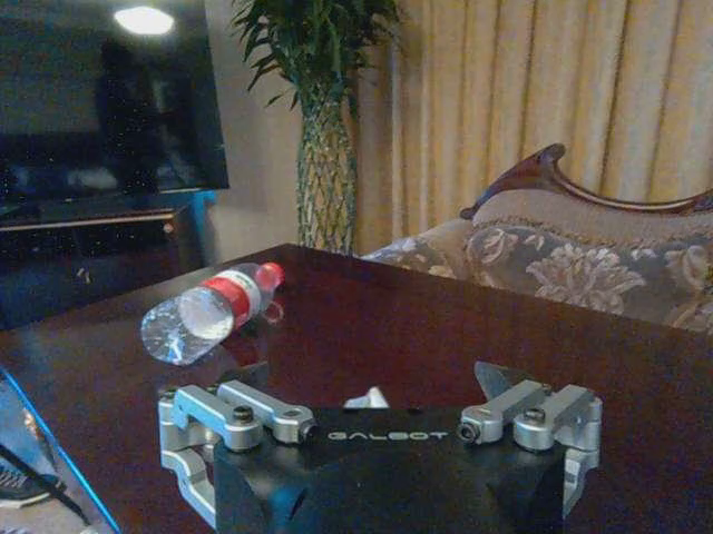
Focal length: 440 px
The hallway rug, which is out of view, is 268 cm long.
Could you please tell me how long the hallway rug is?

The hallway rug is 268 cm long.

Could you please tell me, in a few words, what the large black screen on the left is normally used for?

Watching TV or videos

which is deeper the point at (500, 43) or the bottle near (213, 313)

point at (500, 43)

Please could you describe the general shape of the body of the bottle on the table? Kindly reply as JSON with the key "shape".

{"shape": "cylindrical"}

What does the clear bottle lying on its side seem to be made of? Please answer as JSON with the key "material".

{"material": "plastic"}

